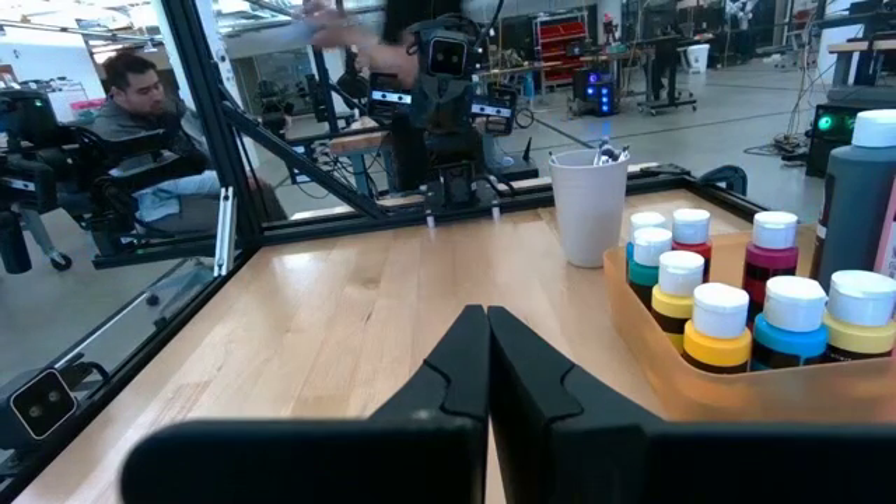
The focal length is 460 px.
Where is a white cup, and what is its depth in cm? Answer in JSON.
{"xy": [590, 186], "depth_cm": 48.1}
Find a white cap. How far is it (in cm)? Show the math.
Pixel: (863, 289)
Edge pixels: (859, 324), (864, 272)
Span in the image = sqrt((864 - 859)**2 + (324 - 272)**2) = 52 px
True span ~ 2.9 cm
Depth = focal length * true span / span in the image = 460 * 2.9 / 52 = 25.7 cm
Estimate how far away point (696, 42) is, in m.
5.269
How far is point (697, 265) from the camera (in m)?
0.290
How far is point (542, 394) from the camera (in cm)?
6.5
